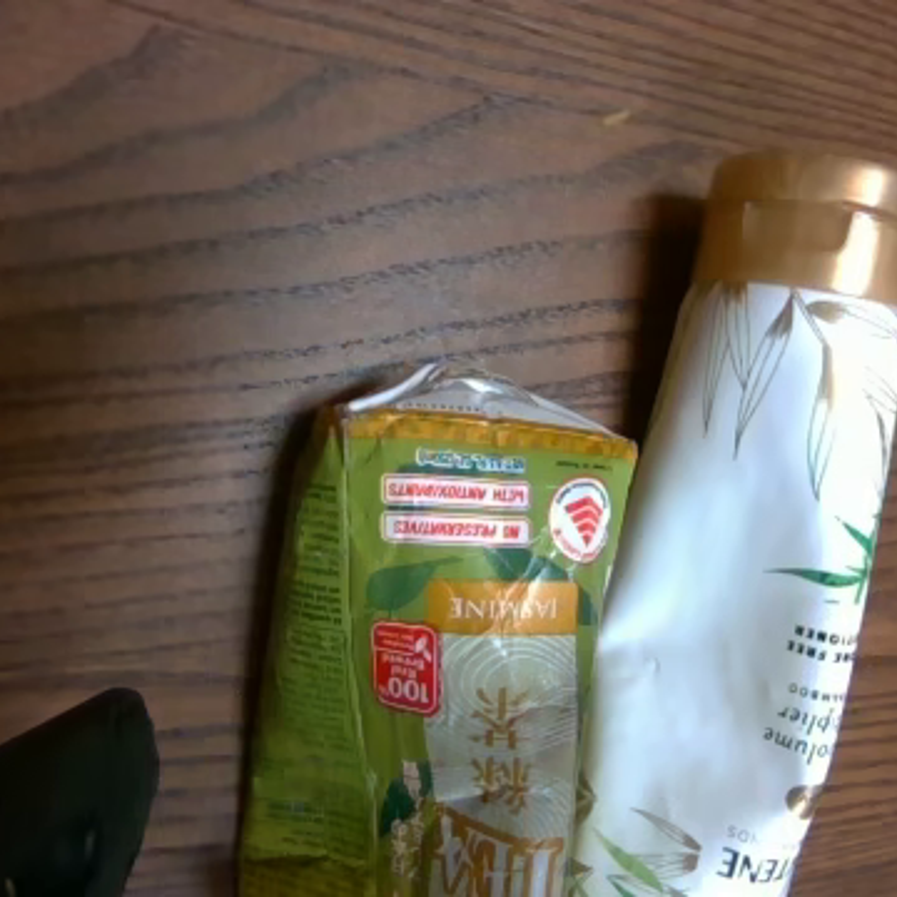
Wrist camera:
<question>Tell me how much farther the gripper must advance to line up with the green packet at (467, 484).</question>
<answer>I'd say 4.5 centimetres.</answer>
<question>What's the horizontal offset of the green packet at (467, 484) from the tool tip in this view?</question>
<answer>Best guess: 1.5 centimetres to the left.</answer>
